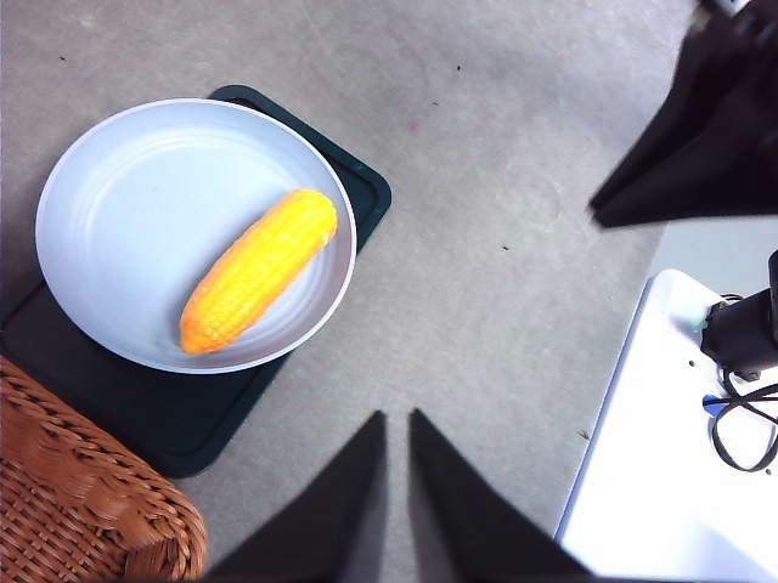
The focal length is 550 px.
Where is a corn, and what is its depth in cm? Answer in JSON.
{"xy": [265, 260], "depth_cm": 35.9}
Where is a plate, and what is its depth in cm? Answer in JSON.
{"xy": [152, 193], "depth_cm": 39.4}
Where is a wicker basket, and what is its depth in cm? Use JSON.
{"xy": [88, 513], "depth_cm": 30.6}
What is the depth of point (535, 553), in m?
0.070
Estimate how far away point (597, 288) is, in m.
0.485
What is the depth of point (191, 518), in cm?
28.2
